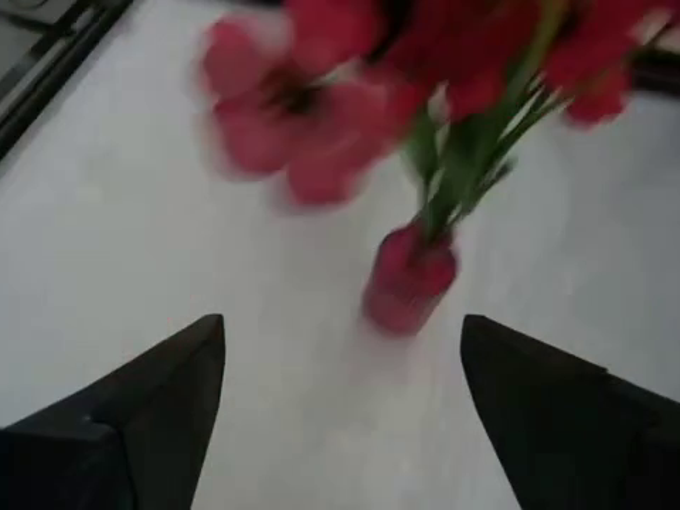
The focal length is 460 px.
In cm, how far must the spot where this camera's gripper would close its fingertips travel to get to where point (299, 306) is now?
29.8

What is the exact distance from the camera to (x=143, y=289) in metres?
0.397

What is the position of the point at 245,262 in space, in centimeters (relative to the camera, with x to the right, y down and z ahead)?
(-8.8, 0.7, 42.0)

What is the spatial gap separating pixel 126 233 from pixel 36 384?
152mm

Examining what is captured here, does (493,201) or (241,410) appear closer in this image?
(241,410)

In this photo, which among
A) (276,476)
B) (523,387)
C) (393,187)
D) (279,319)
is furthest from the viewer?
(393,187)

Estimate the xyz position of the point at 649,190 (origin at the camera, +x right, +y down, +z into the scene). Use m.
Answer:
(0.325, -0.068, 0.506)

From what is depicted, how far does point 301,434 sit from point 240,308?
0.118 metres

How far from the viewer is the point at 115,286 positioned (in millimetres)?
396

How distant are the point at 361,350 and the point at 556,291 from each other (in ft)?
0.629

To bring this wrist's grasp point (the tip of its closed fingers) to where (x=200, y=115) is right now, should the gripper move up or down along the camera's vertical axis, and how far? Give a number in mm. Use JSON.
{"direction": "up", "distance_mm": 176}

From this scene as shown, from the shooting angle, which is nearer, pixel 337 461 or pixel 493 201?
pixel 337 461

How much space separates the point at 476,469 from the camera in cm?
35.4

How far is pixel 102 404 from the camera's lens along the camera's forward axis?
2.42 inches

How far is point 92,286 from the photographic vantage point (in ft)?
1.291

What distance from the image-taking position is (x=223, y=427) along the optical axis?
34.9 centimetres

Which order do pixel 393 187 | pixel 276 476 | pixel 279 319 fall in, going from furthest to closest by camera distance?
pixel 393 187 → pixel 279 319 → pixel 276 476

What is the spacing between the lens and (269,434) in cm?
35.0

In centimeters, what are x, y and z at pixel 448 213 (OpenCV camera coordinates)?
(6.3, -2.4, 27.3)

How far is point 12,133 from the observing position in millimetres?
458

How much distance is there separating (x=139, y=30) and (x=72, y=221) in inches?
11.36

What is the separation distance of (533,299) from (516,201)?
0.109 metres

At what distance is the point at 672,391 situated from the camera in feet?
1.310

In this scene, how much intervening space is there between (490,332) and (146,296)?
361 mm

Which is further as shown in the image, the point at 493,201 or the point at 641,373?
the point at 493,201

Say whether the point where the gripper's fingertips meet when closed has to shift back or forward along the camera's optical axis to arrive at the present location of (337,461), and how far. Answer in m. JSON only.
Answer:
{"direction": "forward", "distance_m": 0.236}

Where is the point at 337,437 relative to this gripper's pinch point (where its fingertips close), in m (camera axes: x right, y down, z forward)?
(-0.004, 0.121, 0.244)
